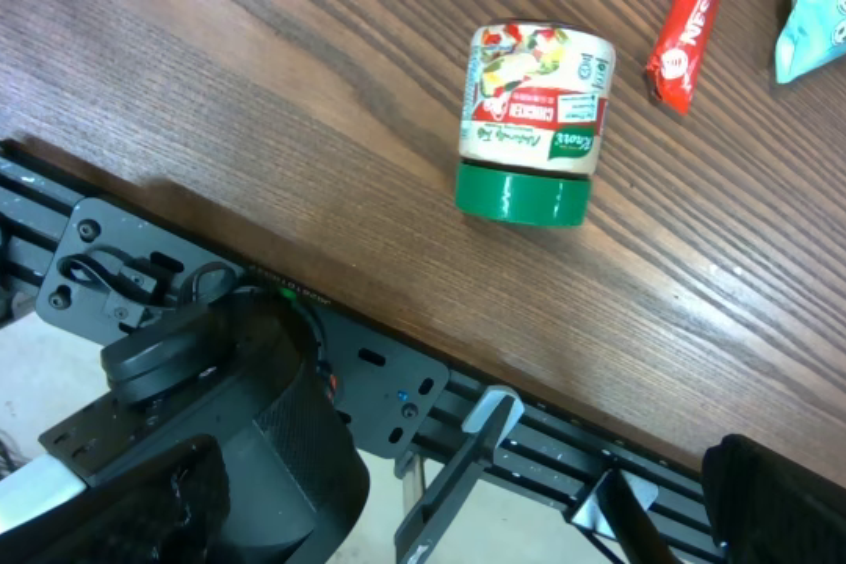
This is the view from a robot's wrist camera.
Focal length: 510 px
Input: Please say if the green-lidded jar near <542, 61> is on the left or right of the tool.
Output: My answer: right.
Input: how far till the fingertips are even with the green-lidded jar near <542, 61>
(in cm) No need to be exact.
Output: Roughly 16 centimetres ahead of the tips.
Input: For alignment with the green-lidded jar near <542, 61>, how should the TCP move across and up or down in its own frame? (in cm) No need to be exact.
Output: The gripper should go 3 centimetres to the right and 6 centimetres up.
